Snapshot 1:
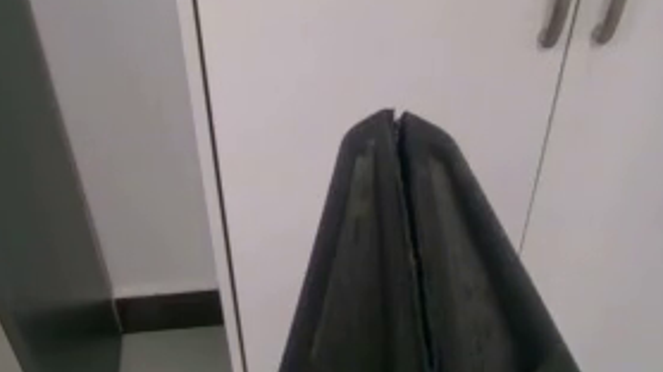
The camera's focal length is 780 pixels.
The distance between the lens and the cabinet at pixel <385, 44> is 0.48 m.
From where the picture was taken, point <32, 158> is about 0.70 m away.
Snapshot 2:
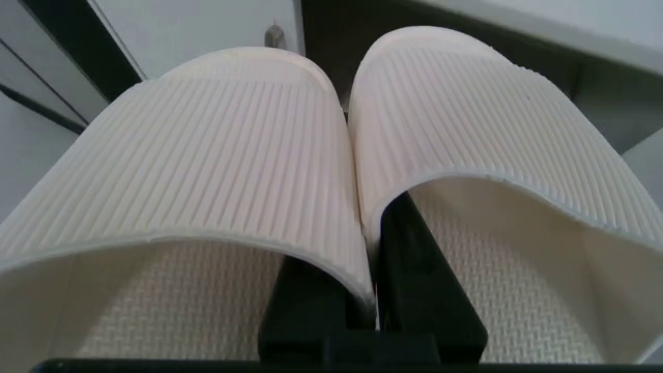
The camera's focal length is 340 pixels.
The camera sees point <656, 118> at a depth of 0.40 m.
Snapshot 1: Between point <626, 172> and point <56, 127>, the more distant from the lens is point <56, 127>.
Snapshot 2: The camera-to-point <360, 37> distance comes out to 0.49 m.
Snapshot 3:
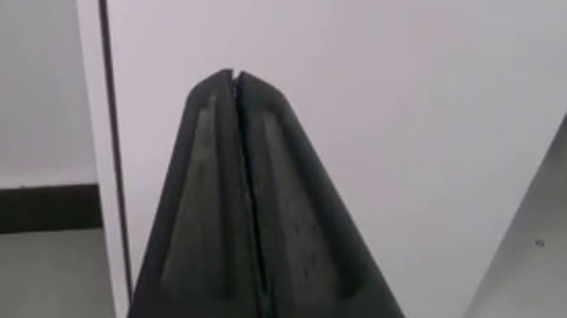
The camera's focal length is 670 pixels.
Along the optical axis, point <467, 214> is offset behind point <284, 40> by 0.12 m.
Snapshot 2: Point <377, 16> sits 0.45 m from the camera.
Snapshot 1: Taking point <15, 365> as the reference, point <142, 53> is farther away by 0.12 m.
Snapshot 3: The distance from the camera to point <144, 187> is 0.35 m.
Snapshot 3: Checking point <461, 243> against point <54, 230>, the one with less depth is point <461, 243>.
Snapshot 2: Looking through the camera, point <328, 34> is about 0.50 m away.
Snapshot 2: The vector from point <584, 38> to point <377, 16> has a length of 0.24 m.
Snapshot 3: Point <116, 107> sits 0.30 m from the camera.
